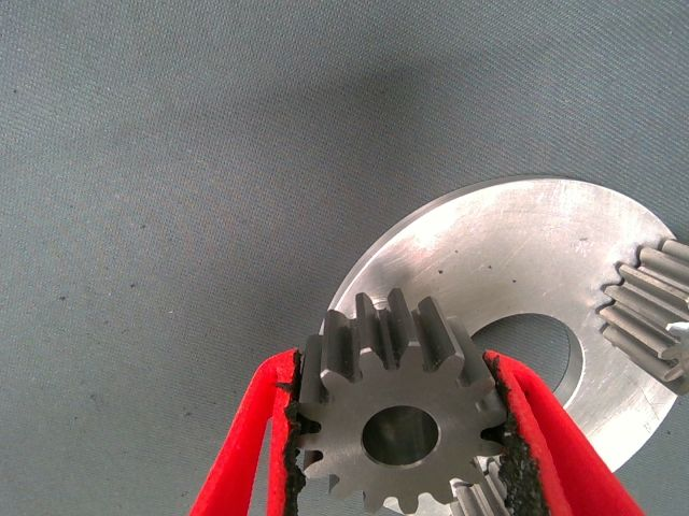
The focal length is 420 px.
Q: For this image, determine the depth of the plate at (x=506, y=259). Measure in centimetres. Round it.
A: 13
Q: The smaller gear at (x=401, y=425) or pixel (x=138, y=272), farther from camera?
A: pixel (x=138, y=272)
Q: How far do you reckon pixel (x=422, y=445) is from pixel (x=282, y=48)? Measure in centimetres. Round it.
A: 10
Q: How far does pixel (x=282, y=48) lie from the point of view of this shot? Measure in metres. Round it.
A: 0.11
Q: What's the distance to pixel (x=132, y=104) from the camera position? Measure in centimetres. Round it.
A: 11
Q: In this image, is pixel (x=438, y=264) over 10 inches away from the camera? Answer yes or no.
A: no
